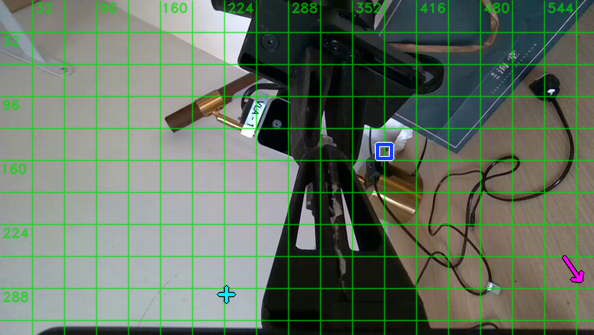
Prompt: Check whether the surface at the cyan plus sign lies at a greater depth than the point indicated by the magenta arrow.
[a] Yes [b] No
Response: a

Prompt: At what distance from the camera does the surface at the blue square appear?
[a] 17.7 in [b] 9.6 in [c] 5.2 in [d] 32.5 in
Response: d

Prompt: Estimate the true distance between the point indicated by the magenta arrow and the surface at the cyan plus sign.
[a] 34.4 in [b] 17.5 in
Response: b

